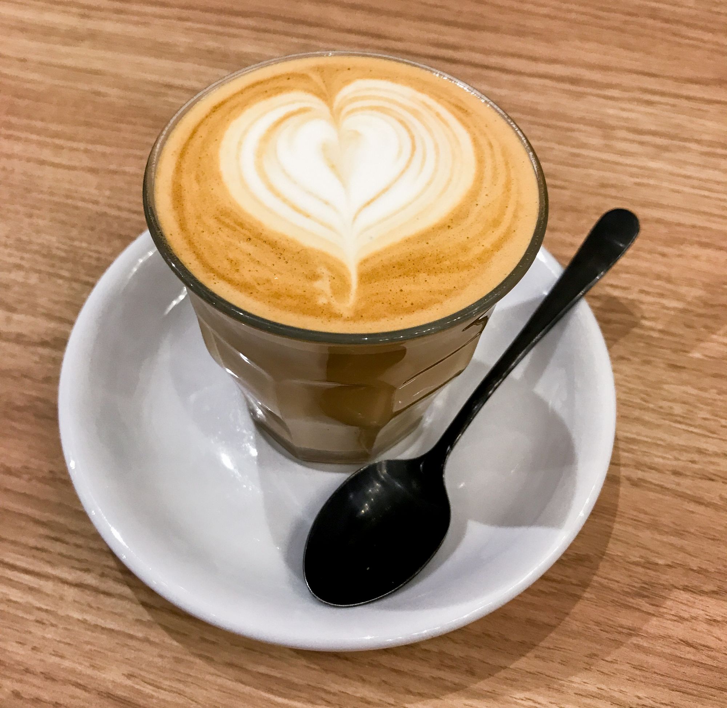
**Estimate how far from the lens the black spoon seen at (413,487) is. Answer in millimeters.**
215 mm

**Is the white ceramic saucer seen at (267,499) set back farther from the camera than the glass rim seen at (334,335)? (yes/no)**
Yes

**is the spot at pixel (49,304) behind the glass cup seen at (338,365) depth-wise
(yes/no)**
Yes

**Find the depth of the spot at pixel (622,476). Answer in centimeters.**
22.3 cm

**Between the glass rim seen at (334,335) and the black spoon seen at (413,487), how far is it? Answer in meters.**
0.064 m

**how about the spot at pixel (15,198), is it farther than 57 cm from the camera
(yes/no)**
No

